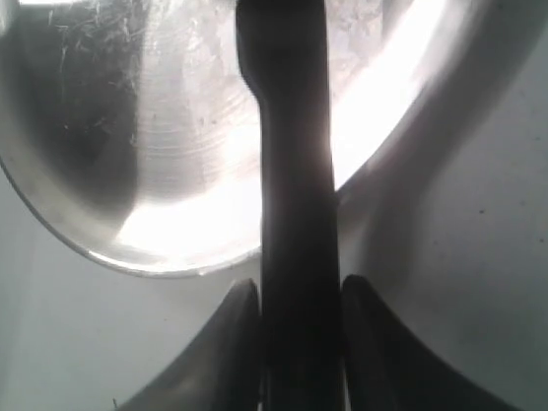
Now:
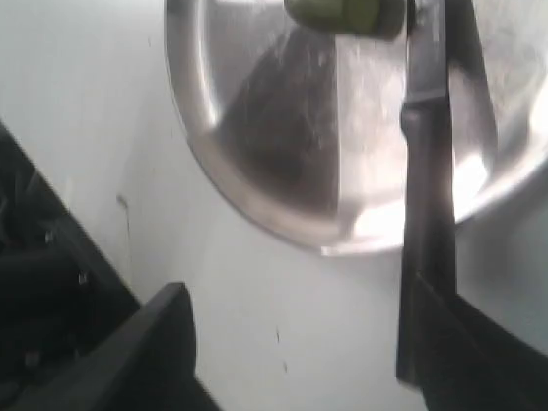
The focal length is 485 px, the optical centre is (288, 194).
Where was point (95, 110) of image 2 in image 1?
out of view
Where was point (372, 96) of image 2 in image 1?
[207, 42]
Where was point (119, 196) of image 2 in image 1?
out of view
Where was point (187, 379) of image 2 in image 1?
on the gripper
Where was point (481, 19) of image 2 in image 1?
out of view
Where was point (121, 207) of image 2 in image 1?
out of view
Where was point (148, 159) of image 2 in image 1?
out of view
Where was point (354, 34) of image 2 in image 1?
out of view
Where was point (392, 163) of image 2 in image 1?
[238, 134]
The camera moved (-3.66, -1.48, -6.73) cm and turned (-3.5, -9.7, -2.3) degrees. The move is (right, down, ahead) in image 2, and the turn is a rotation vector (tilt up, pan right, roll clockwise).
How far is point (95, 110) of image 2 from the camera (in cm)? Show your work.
Same point in image 1: out of view, so can't triangulate
Depth ≈ 43.1 cm
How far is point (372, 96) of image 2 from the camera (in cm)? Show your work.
Same point in image 1: (207, 42)
Lens distortion: small
With the camera's turn undone = (207, 42) rotated by (3.5, 9.7, 2.3) degrees = (296, 9)
Shift in y = 9 − 96 = -87 px
Pixels from centre = 9 − 194 = -185 px
Depth = (focal length × move down − pixels from centre × move ahead) ÷ shift = (485 × (-1.48) − (-185) × (-6.73)) ÷ (-87) = (-717.8 − 1245.05) ÷ (-87) = -1962.85 ÷ (-87) = 22.6 cm
